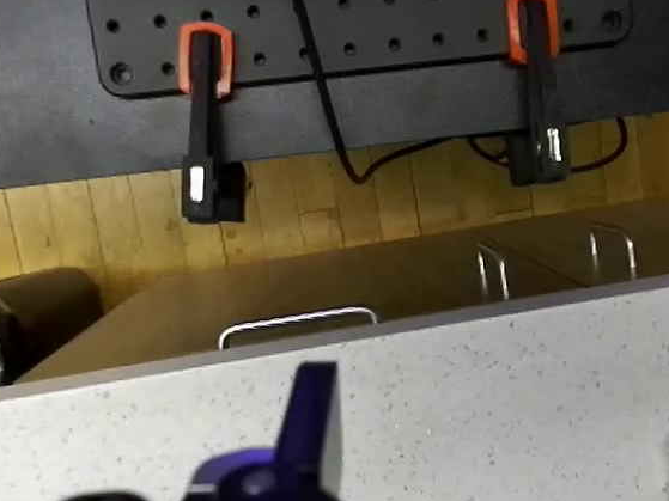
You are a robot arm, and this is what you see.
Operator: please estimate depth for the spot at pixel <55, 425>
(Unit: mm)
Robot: 460 millimeters.
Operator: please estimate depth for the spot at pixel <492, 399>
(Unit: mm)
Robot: 466 millimeters.
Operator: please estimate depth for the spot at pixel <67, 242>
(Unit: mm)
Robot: 1340 millimeters.
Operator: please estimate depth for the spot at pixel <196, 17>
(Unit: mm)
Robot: 493 millimeters.
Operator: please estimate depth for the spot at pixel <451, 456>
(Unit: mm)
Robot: 468 millimeters.
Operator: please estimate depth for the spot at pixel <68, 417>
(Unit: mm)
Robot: 460 millimeters.
